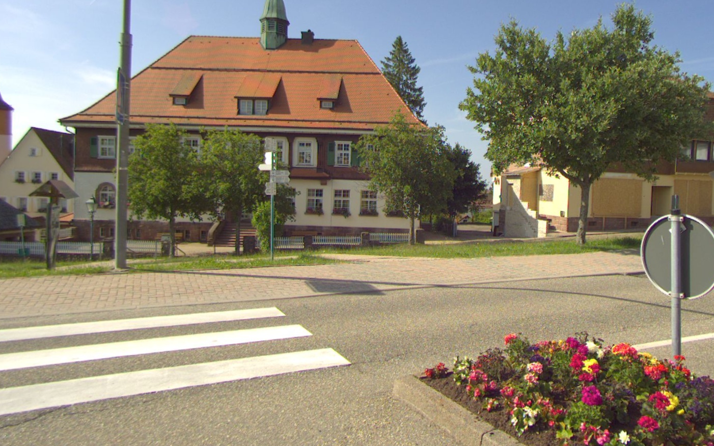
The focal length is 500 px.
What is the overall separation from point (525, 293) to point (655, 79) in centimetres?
682

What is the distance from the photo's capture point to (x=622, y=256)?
12.0 meters

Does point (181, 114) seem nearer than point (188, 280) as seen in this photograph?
No

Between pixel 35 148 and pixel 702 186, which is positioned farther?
pixel 35 148

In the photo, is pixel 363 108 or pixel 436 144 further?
pixel 363 108

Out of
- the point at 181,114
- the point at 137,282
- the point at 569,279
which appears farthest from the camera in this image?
the point at 181,114

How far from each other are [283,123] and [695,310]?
34517 millimetres

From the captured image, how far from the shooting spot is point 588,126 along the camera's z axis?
38.8 ft

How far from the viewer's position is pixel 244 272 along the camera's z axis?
8.99 meters

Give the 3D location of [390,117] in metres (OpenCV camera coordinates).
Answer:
(2.17, -6.44, 31.60)

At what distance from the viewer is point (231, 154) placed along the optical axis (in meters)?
32.7

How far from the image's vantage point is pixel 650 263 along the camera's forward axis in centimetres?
379

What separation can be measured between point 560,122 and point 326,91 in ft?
99.2

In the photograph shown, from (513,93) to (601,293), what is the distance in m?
7.34

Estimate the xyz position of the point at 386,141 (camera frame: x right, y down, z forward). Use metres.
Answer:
(1.80, -4.74, 30.16)

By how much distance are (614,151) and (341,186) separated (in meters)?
27.1

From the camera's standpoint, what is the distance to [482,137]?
1432 cm

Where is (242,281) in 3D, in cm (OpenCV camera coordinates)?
(-184, 91, 834)

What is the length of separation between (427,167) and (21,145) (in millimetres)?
52621

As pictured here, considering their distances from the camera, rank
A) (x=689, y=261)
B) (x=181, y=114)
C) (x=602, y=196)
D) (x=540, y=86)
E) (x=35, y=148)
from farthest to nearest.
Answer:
(x=35, y=148) > (x=181, y=114) > (x=602, y=196) > (x=540, y=86) > (x=689, y=261)

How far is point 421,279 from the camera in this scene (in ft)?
29.3

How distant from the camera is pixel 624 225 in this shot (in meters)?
37.1

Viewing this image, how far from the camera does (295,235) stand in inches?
1273
